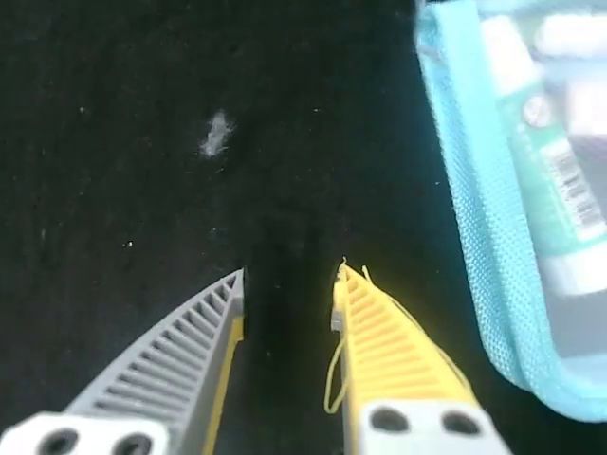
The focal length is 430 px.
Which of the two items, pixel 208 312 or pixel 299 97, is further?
pixel 299 97

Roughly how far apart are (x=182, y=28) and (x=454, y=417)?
146mm

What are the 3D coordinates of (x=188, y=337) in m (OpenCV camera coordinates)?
(-0.024, 0.027, 0.100)

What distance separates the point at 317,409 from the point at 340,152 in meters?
0.09

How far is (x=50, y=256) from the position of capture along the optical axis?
0.15 m

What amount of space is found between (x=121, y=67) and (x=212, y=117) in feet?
0.12

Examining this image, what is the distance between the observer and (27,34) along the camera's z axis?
0.513ft

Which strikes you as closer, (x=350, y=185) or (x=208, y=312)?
(x=208, y=312)

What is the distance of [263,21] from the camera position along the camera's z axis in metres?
0.15

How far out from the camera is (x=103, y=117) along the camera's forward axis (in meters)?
0.15

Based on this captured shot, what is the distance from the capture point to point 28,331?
5.67 inches

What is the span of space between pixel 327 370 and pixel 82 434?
8.4 cm

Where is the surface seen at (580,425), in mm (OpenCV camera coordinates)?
(91, 64, 136)

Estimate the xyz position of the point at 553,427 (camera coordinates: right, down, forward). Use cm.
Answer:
(8.2, 6.5, 13.6)

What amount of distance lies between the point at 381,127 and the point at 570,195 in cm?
6.1

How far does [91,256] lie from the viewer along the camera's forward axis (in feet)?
0.48

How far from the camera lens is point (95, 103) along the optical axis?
0.15 meters

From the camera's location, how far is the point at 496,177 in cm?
12.5

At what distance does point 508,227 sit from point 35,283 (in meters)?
0.15

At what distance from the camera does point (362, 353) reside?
0.10 meters
